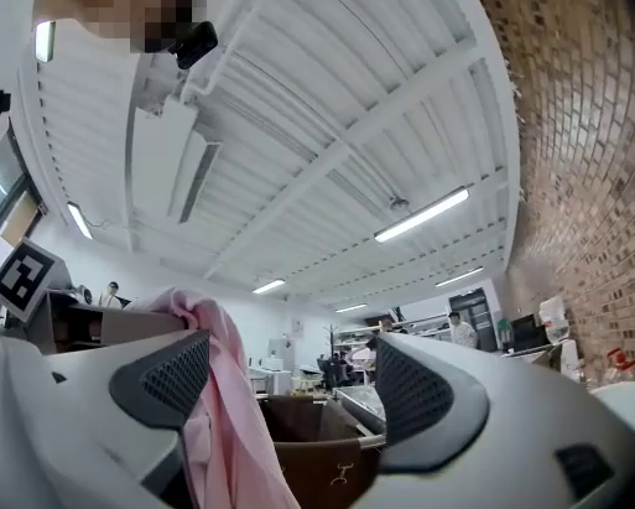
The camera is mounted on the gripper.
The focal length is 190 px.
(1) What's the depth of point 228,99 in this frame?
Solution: 113.4 cm
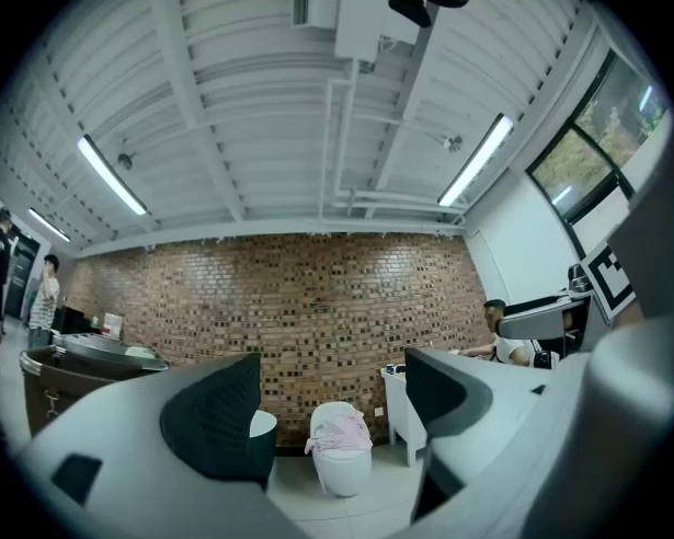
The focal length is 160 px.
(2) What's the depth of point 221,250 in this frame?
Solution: 183.5 cm
